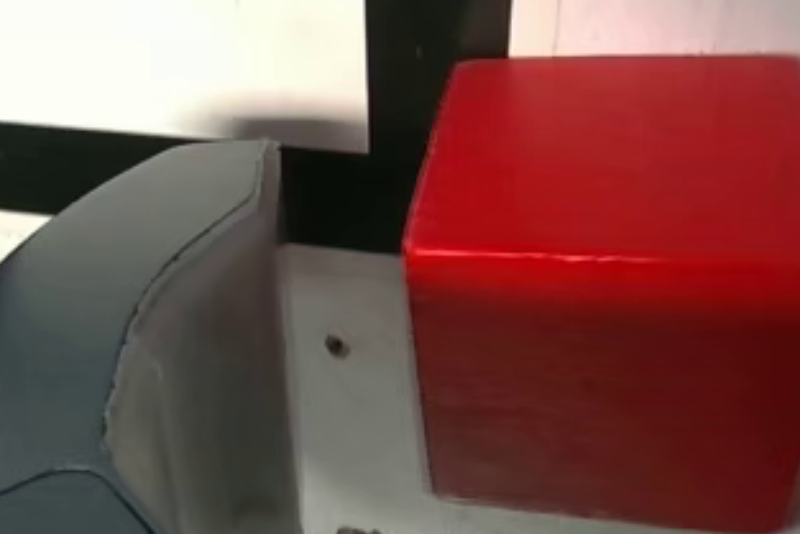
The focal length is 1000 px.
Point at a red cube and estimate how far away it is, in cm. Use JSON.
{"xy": [627, 289], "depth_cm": 9.3}
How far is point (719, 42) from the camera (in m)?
0.117
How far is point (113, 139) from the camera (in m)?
0.153
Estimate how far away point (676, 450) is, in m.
0.103
